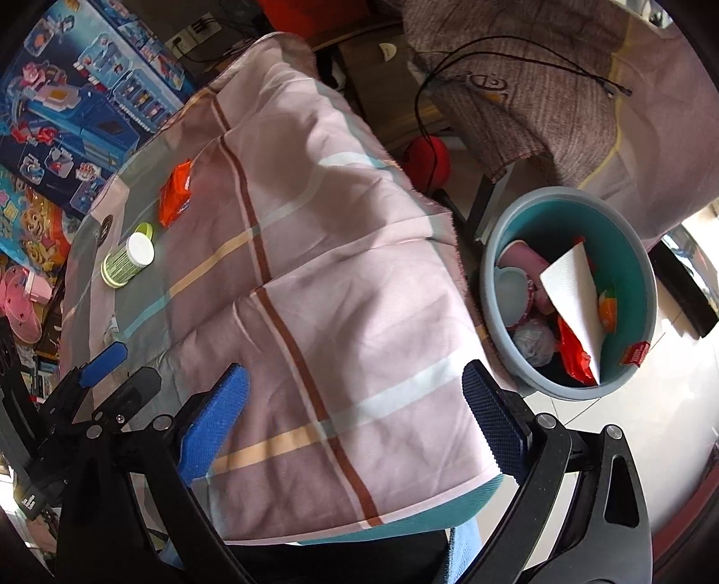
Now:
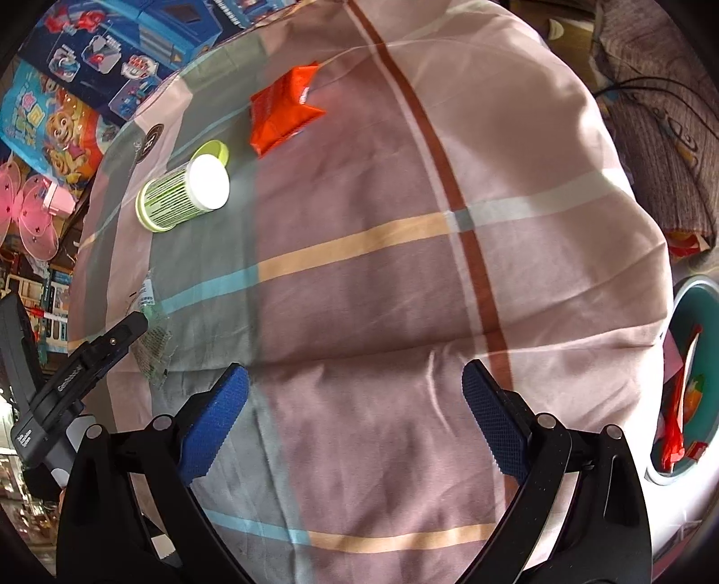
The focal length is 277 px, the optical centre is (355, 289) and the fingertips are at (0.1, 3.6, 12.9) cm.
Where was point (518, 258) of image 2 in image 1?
[281, 237]
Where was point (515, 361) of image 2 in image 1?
[269, 290]
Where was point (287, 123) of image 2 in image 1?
[174, 205]
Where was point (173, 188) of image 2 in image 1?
[121, 256]
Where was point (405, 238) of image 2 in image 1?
[229, 250]
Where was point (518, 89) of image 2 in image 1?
[284, 135]
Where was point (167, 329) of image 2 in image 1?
[128, 347]
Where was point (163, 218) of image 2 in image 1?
[119, 275]
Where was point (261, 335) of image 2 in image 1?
[172, 328]
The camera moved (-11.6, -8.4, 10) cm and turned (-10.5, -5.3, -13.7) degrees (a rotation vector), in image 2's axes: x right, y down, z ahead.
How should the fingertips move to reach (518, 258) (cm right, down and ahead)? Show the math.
Same point in image 1: (281, 237)
Lens distortion: too large to triangulate
Estimated depth ≈ 13.3 cm
Right of the camera ≈ 9.0 cm
Down from the camera ≈ -1.7 cm
From the fingertips = (right, down, depth) - fingertips = (9.0, -1.7, 13.3) - (0.1, 3.6, 12.9) = (8.9, -5.3, 0.4) cm
Is that point where the fingertips would close? no
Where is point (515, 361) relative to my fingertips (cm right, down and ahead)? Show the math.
Same point in image 1: (269, 290)
Lens distortion: too large to triangulate
Estimated depth ≈ 11.1 cm
Right of the camera ≈ 7.5 cm
Down from the camera ≈ 3.4 cm
From the fingertips = (right, down, depth) - fingertips = (7.5, 3.4, 11.1) - (0.1, 3.6, 12.9) = (7.4, -0.2, -1.8) cm
Is that point where the fingertips would close? no
